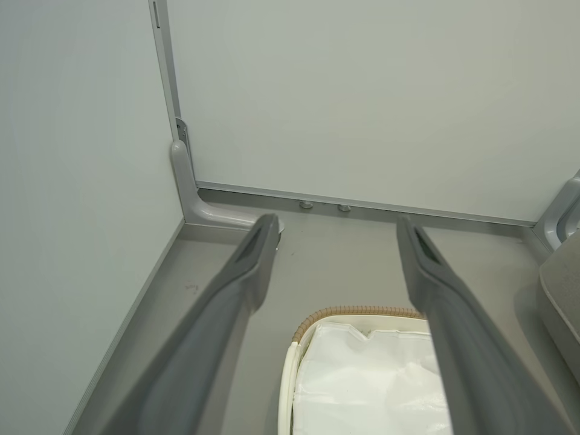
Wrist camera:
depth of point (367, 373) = 45.1 cm
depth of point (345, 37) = 51.1 cm
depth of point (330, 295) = 62.9 cm
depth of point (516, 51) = 48.5 cm
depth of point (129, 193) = 44.5 cm
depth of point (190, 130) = 66.6 cm
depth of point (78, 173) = 33.8 cm
